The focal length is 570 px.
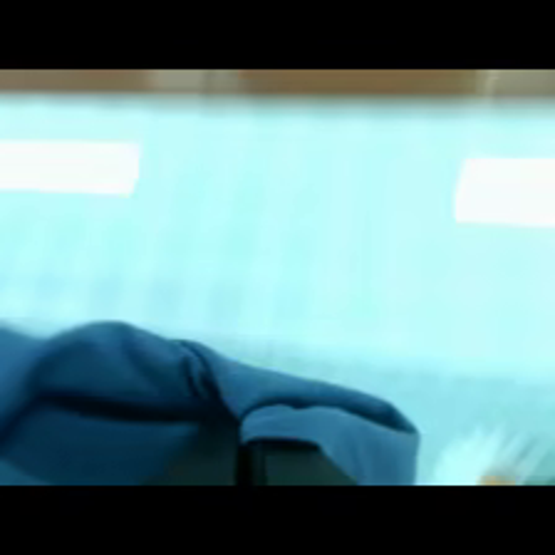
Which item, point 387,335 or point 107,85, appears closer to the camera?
point 387,335

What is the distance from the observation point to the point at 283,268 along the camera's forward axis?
68.3cm

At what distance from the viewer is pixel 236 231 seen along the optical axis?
2.360ft

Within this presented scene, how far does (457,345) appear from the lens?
60.0 cm

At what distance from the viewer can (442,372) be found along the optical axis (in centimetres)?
58.9

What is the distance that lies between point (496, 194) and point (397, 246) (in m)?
0.136

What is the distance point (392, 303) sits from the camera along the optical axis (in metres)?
0.636

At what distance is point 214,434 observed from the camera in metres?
0.164

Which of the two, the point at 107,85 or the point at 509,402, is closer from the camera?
the point at 509,402

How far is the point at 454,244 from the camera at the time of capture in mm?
658

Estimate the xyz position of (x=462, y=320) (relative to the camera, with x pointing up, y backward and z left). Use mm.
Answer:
(-13, -613, -238)

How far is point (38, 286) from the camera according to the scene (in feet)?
2.421

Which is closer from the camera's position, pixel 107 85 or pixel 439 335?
pixel 439 335

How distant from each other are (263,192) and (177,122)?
179 millimetres

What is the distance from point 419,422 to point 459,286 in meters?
0.161

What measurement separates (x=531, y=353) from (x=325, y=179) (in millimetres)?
318

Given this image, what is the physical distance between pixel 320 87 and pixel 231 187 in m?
0.187

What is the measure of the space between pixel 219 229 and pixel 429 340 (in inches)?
11.49

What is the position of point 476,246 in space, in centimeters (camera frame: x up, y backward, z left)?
(7.1, -65.2, -27.1)

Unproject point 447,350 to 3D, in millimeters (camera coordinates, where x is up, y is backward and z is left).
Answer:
(-45, -599, -217)

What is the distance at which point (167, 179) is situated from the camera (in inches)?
30.35
